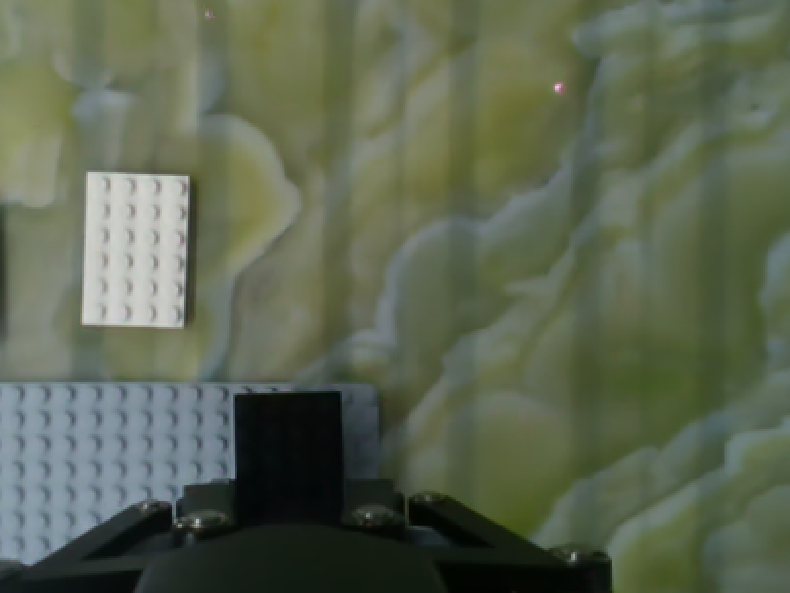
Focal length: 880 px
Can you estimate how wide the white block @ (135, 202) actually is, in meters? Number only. 0.032
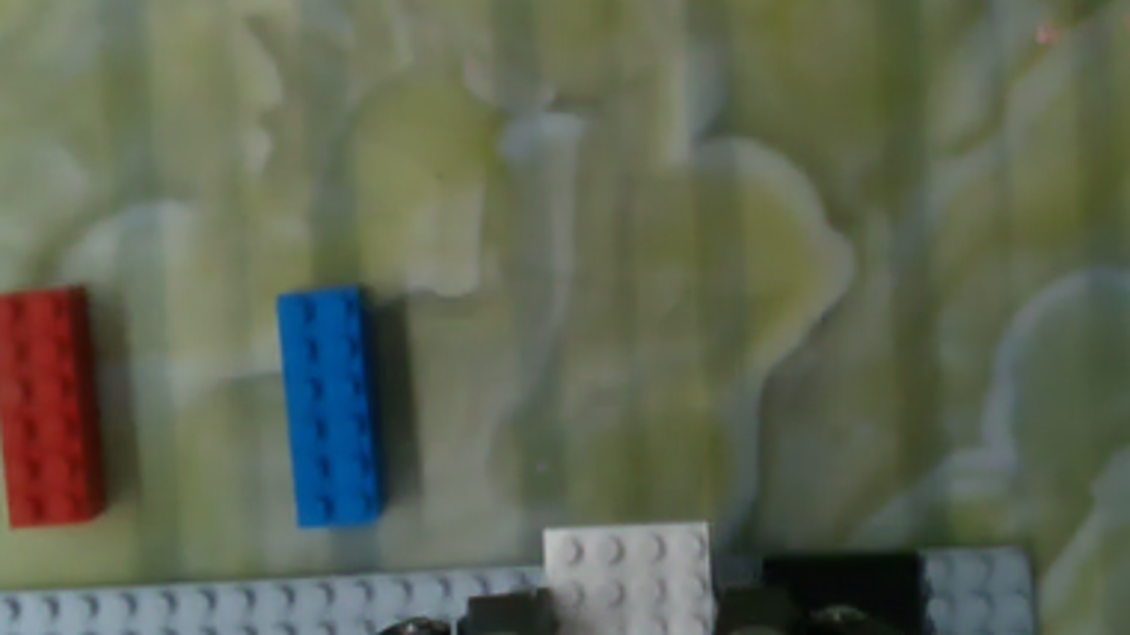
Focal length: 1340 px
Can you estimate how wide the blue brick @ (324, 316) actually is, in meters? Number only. 0.016
